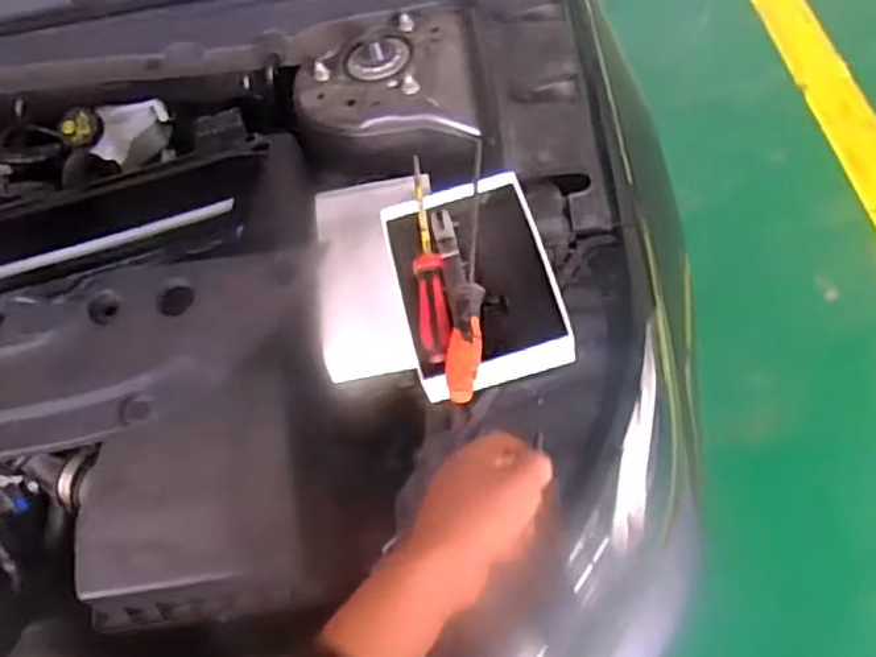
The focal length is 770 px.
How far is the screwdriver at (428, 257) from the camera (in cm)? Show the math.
Edges: (418, 158), (435, 365)
True size across the view ≈ 19.4 cm
Size in the image = √((435 - 418)² + (365 - 158)²) = 208 px
Distance from the camera = focal length × true size / size in the image = 770 × 19.4 / 208 = 71.8 cm
